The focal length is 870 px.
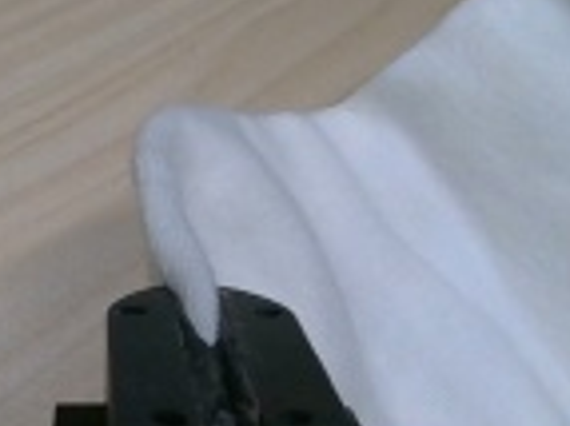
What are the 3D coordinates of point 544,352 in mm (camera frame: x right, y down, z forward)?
(50, 28, 181)

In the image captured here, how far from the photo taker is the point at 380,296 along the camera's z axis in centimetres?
16.7

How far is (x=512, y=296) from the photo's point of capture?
7.10 inches

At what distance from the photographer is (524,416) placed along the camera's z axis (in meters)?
0.169

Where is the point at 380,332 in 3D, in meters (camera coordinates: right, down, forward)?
(0.017, 0.022, 0.162)

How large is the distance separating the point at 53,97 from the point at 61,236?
0.131 feet

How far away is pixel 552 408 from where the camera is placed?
175 millimetres

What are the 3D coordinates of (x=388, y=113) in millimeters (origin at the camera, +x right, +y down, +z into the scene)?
(20, -20, 189)

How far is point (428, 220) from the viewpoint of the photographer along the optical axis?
179 millimetres

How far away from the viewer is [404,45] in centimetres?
24.3

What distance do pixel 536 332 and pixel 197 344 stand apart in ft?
0.340

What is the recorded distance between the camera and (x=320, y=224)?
0.550 feet

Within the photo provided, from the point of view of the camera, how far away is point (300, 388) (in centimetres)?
8.4

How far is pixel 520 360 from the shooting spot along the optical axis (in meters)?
0.175
